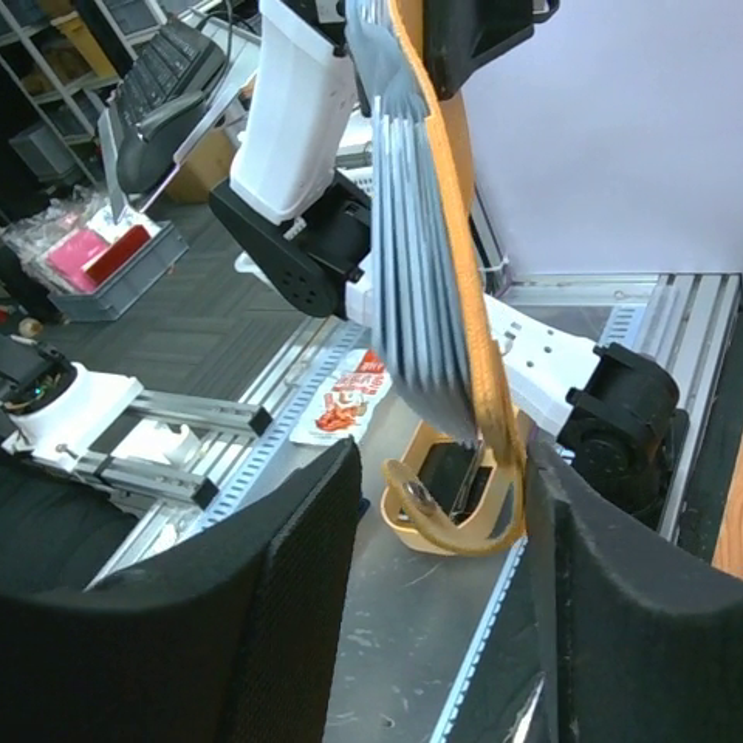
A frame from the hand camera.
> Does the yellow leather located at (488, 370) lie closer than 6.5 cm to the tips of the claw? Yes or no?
Yes.
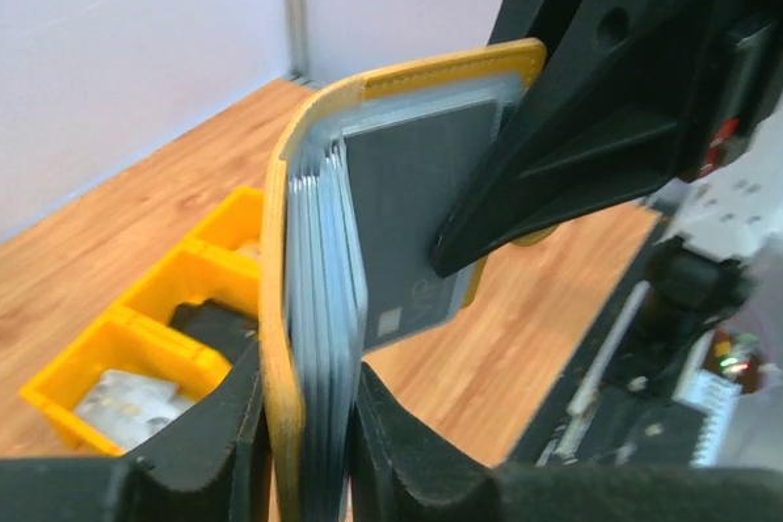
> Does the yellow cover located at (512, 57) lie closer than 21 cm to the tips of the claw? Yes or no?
Yes.
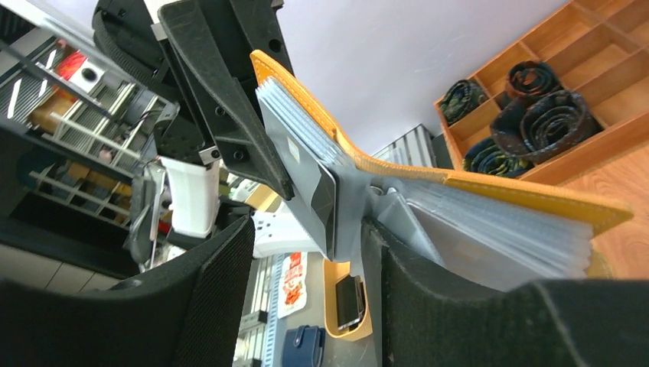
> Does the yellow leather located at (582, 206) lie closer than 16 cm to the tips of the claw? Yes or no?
Yes.
